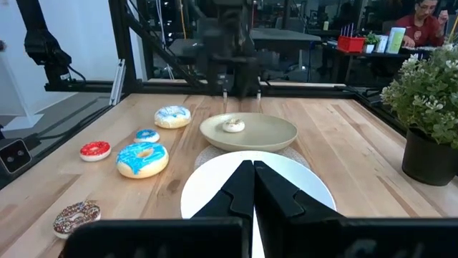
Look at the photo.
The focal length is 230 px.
Question: In the picture, is the white plate seen at x=209, y=178 further left or further right than the potted plant seen at x=420, y=96?
Answer: left

Question: If the gripper heads right from where it is now, is it moving away from the white donut seen at x=172, y=117? Answer yes or no.
Answer: Yes.

Question: Which way across the photo must the white donut seen at x=172, y=117 be dragged so that it reaches the beige plate seen at x=268, y=135? Answer right or left.
Answer: right

Question: Does the beige plate seen at x=268, y=135 lie farther from the camera than the white plate seen at x=209, y=178, or closer to it?
Answer: farther

Question: is the beige plate seen at x=268, y=135 closer to the camera than the potted plant seen at x=420, y=96 or farther? one word please
Answer: farther

Question: To get to the white donut seen at x=172, y=117, which way along the depth axis does the potted plant seen at x=420, y=96 move, closer to the camera or farther from it?
Answer: farther

